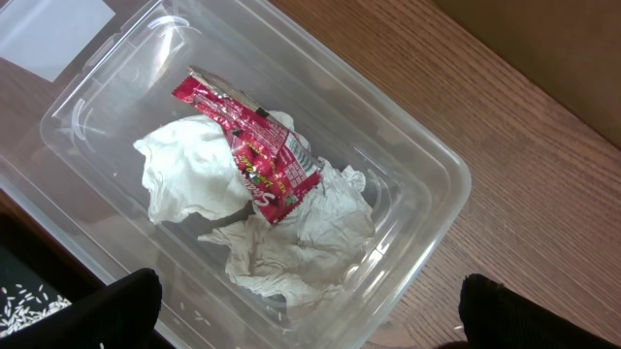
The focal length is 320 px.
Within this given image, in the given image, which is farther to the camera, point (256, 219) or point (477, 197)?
point (477, 197)

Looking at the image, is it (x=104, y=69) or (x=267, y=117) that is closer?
(x=267, y=117)

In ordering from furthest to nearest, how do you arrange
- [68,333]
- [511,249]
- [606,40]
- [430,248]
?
[511,249] → [606,40] → [430,248] → [68,333]

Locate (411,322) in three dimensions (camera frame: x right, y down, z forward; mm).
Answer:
(88, 129, 275)

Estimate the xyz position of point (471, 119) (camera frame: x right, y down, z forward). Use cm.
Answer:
(14.9, -5.2, 29.3)

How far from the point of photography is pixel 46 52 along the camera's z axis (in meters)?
0.249

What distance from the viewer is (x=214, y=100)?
24.0cm

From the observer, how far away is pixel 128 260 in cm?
28.0

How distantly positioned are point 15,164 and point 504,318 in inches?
15.07

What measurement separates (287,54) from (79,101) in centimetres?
20.0

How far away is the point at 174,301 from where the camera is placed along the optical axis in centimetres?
27.7

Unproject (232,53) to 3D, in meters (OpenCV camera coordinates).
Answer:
(-0.075, -0.116, 0.299)

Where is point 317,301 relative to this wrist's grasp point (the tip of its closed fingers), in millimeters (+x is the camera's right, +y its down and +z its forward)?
(6, 68, 159)

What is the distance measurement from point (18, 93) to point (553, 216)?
1.666ft

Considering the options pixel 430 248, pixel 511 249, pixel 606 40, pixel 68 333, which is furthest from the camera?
pixel 511 249

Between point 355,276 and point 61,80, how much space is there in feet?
1.065

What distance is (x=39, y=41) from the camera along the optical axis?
0.786ft

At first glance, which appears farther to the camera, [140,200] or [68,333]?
[140,200]

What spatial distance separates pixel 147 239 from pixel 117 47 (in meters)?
0.184

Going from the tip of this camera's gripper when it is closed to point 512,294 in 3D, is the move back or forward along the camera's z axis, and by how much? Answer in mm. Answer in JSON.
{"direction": "back", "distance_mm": 18}

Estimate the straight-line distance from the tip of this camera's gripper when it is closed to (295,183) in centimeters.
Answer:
14.8

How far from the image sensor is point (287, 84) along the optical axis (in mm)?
294

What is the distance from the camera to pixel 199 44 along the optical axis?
300 mm

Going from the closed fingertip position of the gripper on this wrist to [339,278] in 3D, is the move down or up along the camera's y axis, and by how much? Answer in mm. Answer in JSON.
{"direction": "down", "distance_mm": 52}

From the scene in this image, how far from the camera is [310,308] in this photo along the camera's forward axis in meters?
0.261

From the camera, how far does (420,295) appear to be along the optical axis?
278mm
